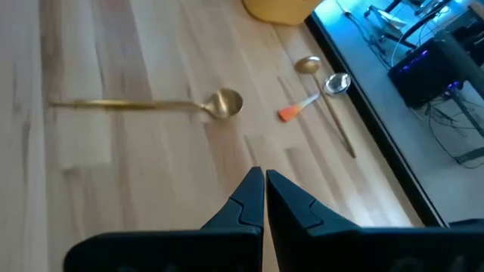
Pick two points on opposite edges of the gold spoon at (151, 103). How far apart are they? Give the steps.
True size ~ 17.4 cm
Edges: (50, 103), (242, 103)
Size in the image = 242 - 50 = 192 px
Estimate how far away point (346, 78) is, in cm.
40.1
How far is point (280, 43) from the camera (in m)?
0.405
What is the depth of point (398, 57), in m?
2.869
